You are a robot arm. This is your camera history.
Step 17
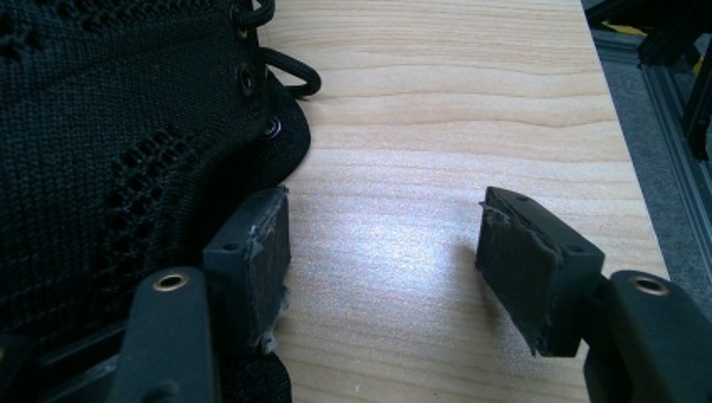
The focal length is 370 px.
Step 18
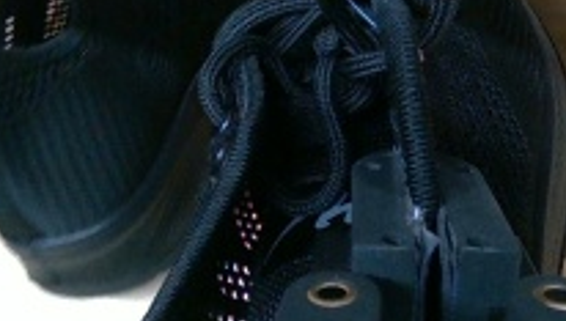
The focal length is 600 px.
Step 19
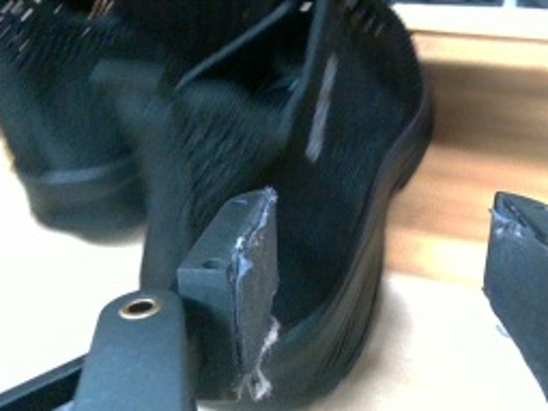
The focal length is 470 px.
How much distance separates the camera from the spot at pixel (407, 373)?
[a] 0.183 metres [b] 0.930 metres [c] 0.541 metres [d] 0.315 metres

a

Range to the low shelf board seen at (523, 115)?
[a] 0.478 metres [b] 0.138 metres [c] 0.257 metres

c

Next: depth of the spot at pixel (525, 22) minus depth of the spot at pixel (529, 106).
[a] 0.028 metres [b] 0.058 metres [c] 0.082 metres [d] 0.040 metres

b

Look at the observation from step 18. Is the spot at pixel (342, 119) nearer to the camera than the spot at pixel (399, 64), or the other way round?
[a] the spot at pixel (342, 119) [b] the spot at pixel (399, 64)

b

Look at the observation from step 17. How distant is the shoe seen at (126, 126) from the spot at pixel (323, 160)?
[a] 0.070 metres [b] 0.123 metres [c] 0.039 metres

a

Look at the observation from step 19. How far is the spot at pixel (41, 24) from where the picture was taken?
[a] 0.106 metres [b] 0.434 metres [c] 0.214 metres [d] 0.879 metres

c

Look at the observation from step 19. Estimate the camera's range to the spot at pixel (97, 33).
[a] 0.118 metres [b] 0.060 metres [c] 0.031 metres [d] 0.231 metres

d

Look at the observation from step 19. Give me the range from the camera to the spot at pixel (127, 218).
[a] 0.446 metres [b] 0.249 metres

b

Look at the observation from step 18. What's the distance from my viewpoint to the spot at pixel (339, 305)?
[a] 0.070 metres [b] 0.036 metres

a

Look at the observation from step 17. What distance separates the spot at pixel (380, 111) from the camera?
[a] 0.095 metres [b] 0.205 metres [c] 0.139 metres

c

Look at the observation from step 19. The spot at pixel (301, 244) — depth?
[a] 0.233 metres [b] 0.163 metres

b

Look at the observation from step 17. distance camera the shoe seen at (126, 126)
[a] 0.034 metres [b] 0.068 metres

b

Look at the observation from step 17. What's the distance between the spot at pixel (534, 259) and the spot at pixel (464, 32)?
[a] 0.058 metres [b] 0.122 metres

b

